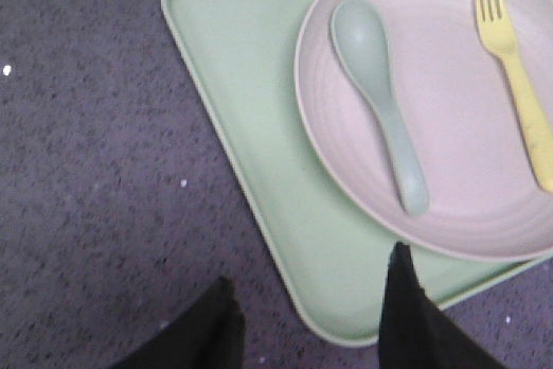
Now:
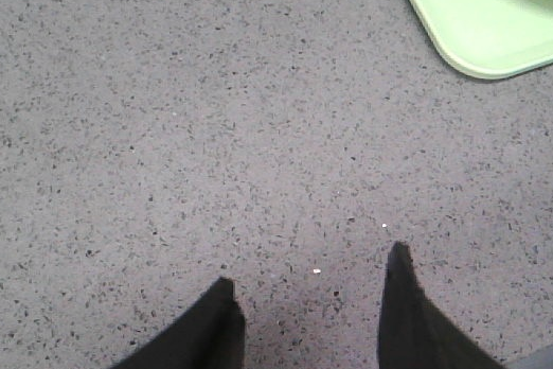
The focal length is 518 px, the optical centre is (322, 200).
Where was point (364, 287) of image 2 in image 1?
out of view
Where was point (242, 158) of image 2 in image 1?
out of view
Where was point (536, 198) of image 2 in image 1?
out of view
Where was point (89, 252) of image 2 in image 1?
out of view
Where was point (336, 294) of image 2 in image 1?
out of view
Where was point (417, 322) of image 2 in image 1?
on the gripper
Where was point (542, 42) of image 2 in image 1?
hidden
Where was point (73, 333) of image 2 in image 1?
out of view
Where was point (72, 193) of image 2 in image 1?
out of view
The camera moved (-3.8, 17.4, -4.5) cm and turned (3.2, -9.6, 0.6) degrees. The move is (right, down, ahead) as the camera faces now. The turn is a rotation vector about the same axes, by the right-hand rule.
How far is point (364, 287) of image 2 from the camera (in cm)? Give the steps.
Same point in image 1: out of view, so can't triangulate
Depth by eye ≈ 27.3 cm
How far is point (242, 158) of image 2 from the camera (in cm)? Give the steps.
Same point in image 1: out of view, so can't triangulate
Depth by eye ≈ 29.5 cm
